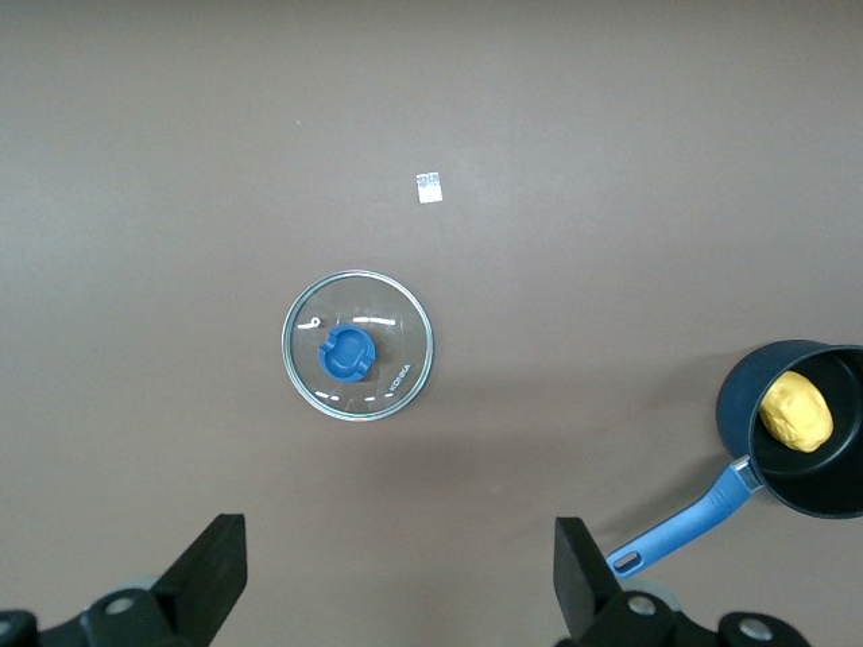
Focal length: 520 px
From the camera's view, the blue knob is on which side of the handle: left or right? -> left
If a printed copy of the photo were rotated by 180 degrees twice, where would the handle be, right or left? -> right
